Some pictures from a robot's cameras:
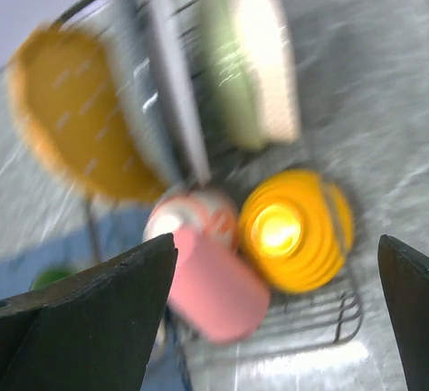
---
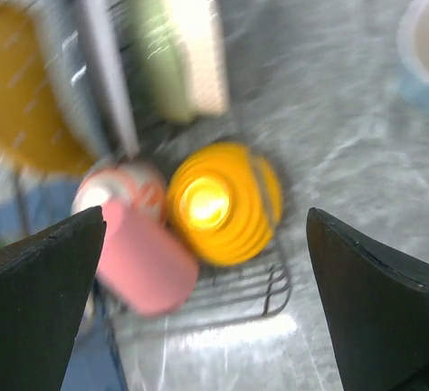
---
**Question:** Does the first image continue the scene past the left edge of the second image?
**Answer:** Yes.

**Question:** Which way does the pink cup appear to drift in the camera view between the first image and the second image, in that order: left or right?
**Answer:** Left.

